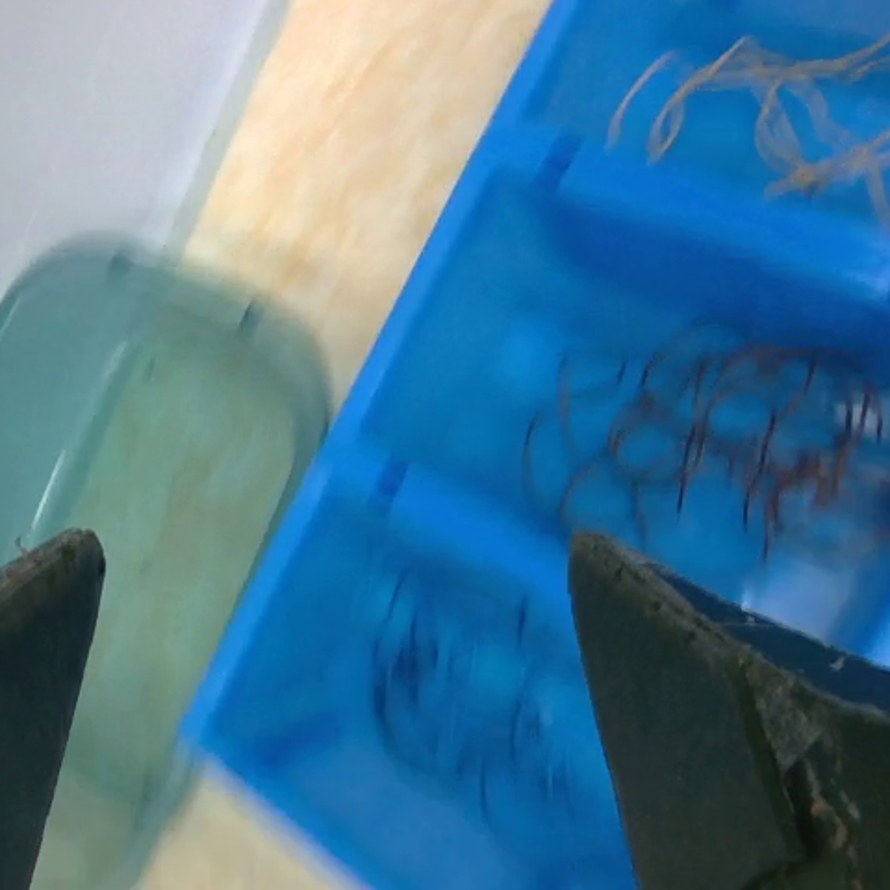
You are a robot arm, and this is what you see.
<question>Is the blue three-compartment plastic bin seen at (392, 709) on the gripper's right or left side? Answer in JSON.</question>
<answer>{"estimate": "right"}</answer>
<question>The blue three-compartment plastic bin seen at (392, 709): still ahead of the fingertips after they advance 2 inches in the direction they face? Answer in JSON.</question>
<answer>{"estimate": true}</answer>
